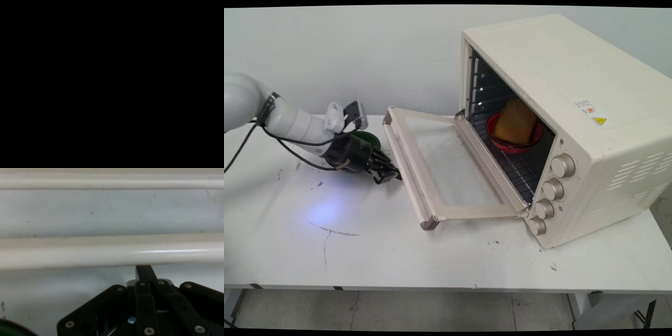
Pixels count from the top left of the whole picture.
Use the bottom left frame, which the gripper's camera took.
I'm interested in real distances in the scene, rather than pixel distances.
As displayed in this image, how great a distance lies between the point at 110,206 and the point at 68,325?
7.86 inches

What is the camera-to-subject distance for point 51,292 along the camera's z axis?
0.718 feet

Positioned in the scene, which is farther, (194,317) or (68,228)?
(68,228)

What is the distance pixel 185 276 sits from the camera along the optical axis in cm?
23.5

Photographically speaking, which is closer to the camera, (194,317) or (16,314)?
(194,317)

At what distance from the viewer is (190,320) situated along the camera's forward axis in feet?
0.325

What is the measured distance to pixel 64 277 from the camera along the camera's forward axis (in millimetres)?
225

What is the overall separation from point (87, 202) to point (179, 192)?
0.130 m

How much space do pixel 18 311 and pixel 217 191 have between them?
30.0 cm

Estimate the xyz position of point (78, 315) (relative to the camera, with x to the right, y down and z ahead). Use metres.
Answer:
(-0.018, 0.035, 0.116)

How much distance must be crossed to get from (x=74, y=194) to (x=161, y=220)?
4.73 inches

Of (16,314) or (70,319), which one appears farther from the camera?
(16,314)

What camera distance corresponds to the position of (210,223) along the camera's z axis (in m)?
0.283

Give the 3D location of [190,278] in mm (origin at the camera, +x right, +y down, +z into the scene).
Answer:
(87, 29, 235)

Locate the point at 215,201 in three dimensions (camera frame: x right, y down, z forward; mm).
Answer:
(145, -71, 300)

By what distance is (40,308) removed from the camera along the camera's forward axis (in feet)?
0.695

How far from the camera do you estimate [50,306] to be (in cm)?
21.3

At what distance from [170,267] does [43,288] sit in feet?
0.458

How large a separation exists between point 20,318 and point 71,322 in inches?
4.80

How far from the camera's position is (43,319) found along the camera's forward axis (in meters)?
0.208

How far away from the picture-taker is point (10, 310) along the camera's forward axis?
210 mm
